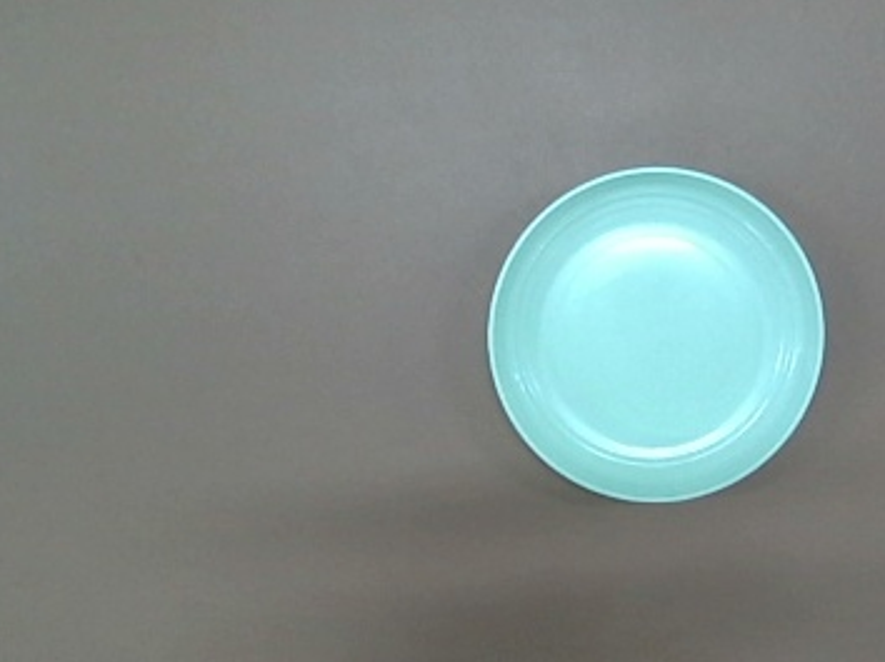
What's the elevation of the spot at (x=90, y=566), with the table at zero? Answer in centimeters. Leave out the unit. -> 0.0
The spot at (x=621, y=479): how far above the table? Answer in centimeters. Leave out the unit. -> 1.7
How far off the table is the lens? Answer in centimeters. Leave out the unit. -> 59.2
